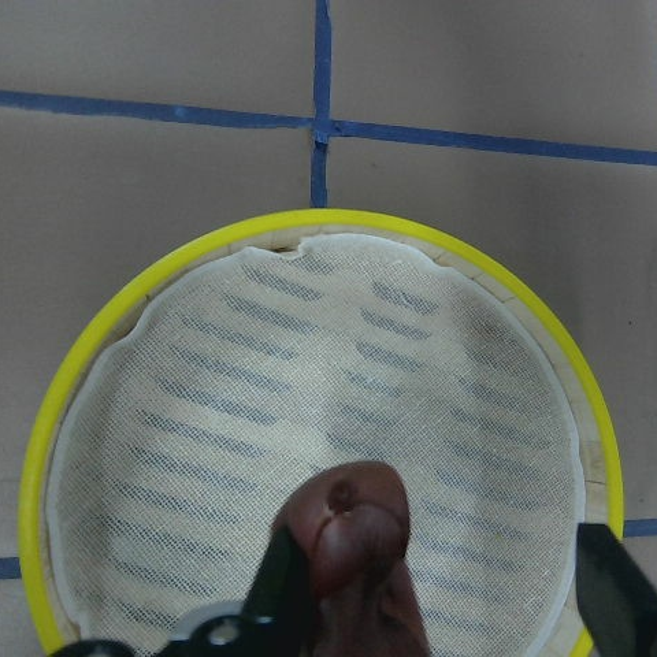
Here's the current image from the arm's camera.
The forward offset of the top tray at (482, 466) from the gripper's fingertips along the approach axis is 12 cm.
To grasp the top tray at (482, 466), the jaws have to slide right.
